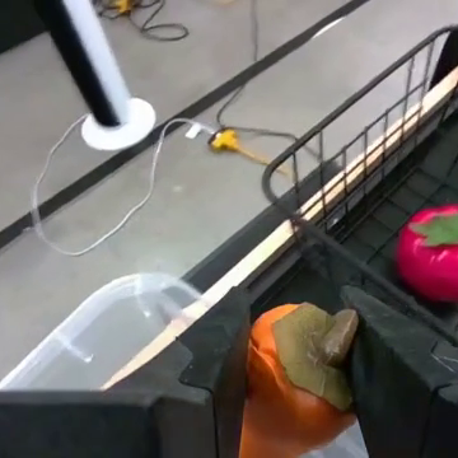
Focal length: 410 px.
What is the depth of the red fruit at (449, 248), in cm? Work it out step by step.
Real span ≈ 6.8 cm
Edge pixels: (449, 205), (449, 300)
Span in pixels = 300 − 205 = 95 px
Depth = focal length × real span ÷ span in pixels = 410 × 6.8 ÷ 95 = 29.3 cm
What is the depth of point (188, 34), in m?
2.054
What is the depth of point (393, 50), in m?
1.819
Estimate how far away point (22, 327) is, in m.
1.289
